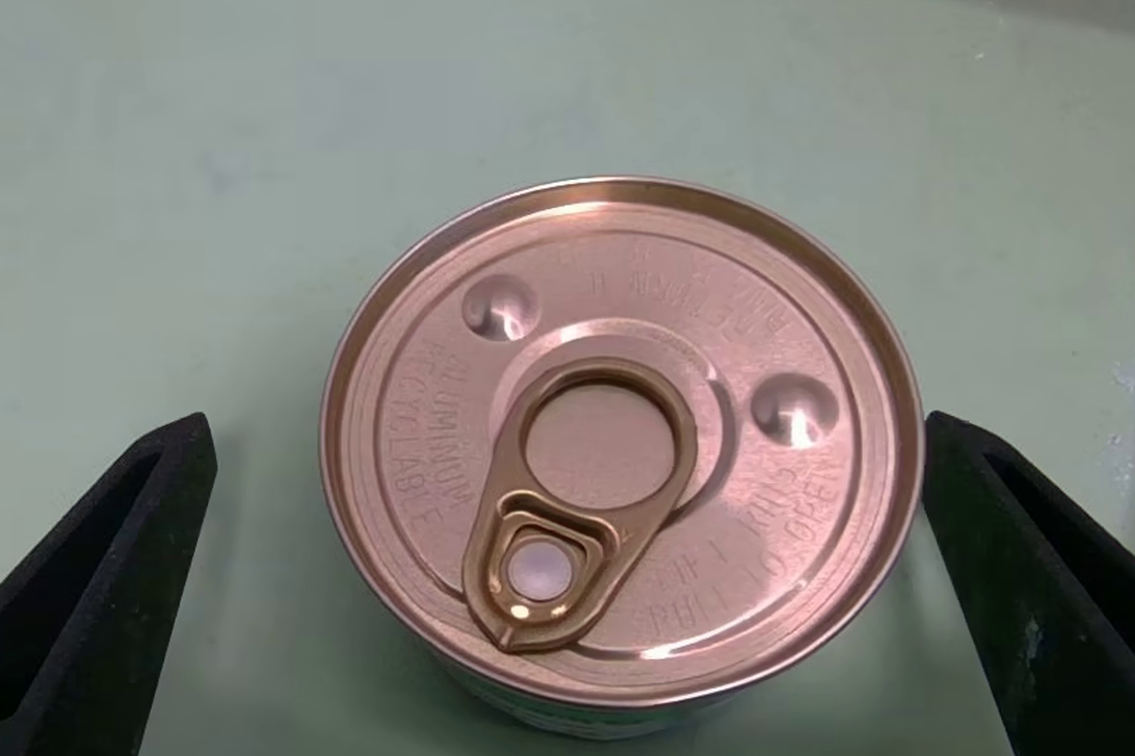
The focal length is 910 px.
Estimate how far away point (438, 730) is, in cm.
12.5
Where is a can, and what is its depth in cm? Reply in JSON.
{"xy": [621, 418], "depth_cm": 10.4}
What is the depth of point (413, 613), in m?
0.094
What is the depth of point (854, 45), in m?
0.170
